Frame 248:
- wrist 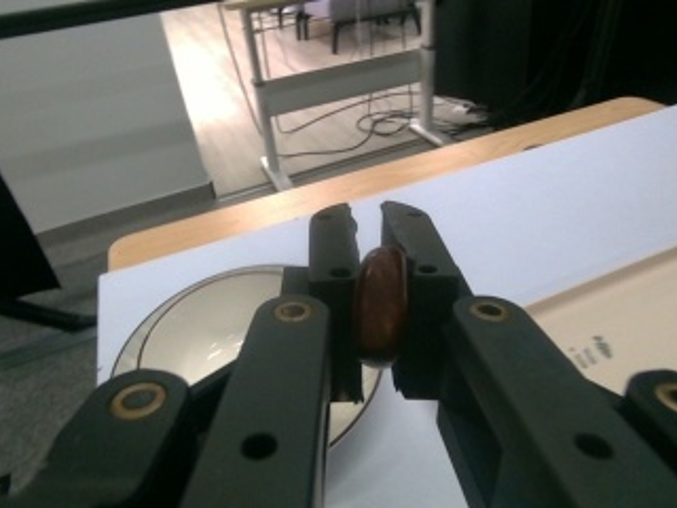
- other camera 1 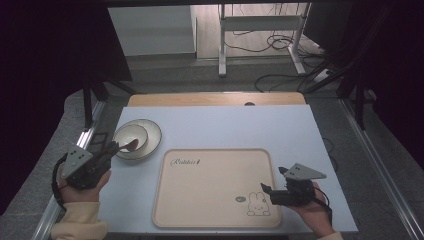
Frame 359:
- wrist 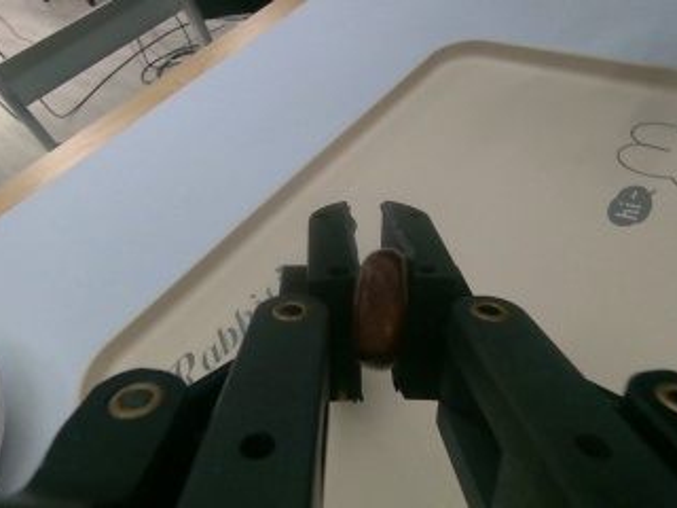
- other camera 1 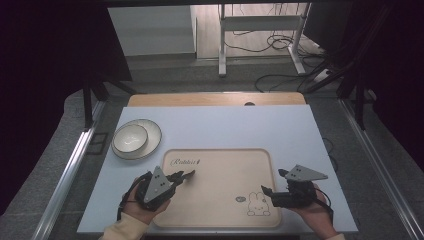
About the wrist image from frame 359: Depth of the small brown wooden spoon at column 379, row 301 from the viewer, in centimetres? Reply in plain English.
8.5 centimetres.
